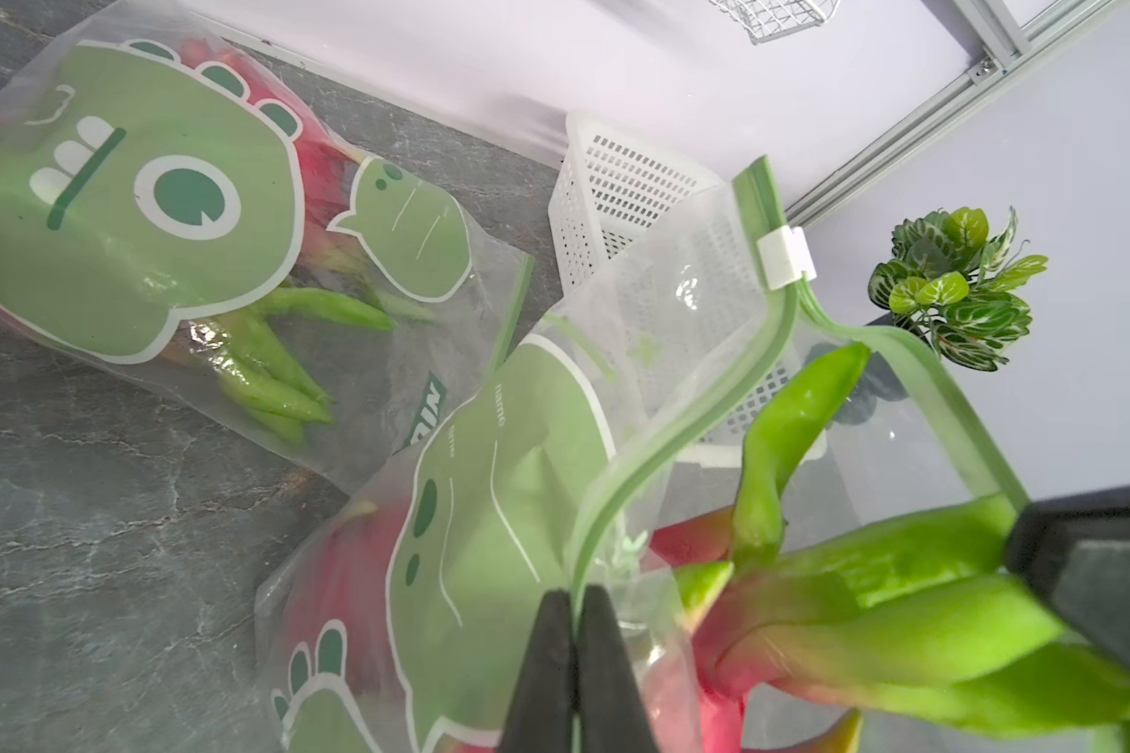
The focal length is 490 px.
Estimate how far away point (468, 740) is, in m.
0.105
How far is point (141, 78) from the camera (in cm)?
26.1
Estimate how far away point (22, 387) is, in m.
0.263
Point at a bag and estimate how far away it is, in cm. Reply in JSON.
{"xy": [138, 207], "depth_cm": 24.5}
